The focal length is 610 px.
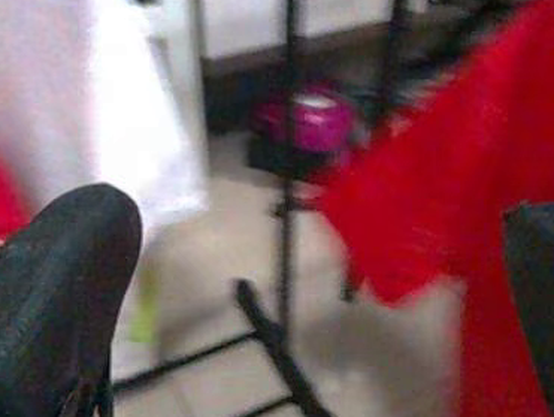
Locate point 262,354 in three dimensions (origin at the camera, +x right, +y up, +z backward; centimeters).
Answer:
(-2.5, -23.9, -101.2)

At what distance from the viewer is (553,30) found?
1.059 ft

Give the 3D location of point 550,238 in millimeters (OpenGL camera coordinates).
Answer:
(38, -4, -86)

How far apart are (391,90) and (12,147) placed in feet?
1.679

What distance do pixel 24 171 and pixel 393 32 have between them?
49.6 cm

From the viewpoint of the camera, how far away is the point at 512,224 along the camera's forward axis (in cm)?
9.9

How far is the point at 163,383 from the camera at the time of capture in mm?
963

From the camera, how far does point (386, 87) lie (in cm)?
82.4

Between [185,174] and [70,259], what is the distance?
0.416 metres

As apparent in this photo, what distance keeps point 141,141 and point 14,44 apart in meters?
0.119

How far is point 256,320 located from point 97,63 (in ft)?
2.203

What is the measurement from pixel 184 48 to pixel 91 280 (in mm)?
1016

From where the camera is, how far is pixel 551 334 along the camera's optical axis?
86 millimetres

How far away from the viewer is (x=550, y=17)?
32.2 cm

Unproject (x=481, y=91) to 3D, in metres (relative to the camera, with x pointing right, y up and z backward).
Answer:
(0.126, 0.072, -0.373)

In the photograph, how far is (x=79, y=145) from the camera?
46.7 cm

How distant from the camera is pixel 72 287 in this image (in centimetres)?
7.2

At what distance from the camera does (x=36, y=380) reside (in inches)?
2.53
